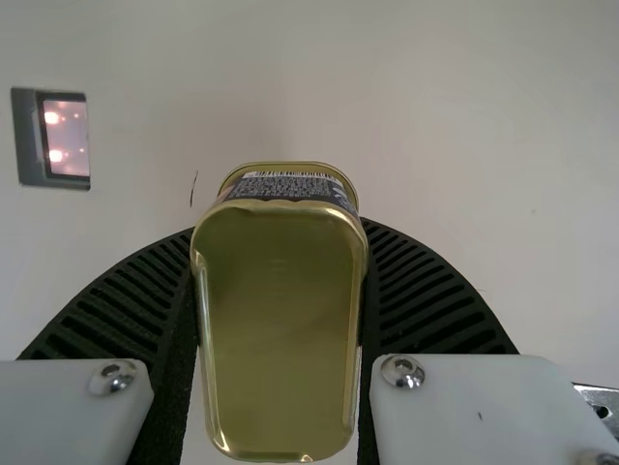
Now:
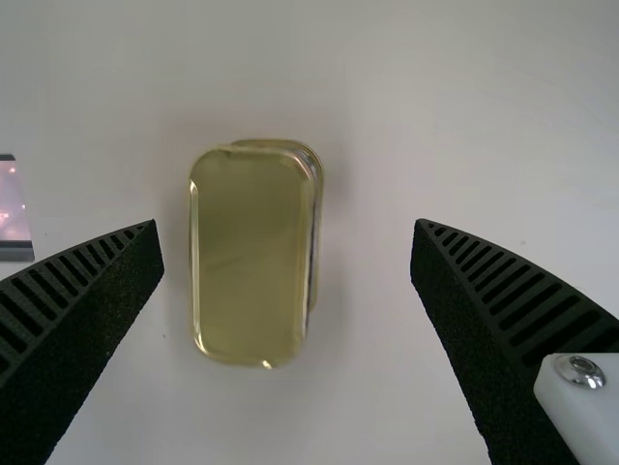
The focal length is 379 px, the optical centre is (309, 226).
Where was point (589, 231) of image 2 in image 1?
[596, 207]
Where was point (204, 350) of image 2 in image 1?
moved
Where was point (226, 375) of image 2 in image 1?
hidden
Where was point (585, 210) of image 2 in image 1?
[594, 187]
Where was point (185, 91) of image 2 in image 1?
[236, 51]
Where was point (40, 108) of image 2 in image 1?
[108, 59]
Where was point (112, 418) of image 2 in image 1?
hidden
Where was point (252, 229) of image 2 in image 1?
moved
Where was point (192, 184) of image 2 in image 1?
moved
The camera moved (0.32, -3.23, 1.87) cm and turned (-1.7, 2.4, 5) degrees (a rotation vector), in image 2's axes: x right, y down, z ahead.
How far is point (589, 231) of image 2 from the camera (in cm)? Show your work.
Same point in image 1: (596, 207)
Lens distortion: small
Corrected for the turn = (596, 207) rotated by (1.7, -2.4, -5) degrees = (569, 173)
Disparity in y = 173 − 231 = -58 px
Pixels from centre = 173 − 226 = -53 px
Depth = (focal length × move down − pixels from centre × move ahead) ÷ disparity = (379 × (-3.23) − (-53) × 1.87) ÷ (-58) = (-1224.17 − (-99.11)) ÷ (-58) = -1125.06 ÷ (-58) = 19.4 cm
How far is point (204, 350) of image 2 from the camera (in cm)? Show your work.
Same point in image 1: it moved, so can't triangulate
Depth by eye ≈ 16.6 cm
